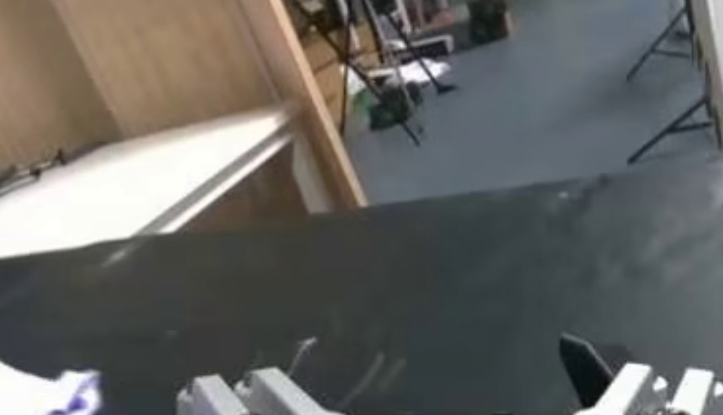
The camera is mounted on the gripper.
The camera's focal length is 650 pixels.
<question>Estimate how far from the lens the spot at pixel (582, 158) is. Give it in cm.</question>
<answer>251 cm</answer>
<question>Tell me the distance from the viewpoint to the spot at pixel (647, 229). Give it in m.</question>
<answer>0.44 m</answer>
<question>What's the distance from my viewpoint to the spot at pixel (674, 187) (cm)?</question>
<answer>47 cm</answer>
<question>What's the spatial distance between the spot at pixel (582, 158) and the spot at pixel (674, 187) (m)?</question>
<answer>2.15 m</answer>
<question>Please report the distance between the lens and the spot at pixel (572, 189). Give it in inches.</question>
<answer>21 in</answer>
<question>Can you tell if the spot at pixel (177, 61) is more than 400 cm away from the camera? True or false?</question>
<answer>False</answer>
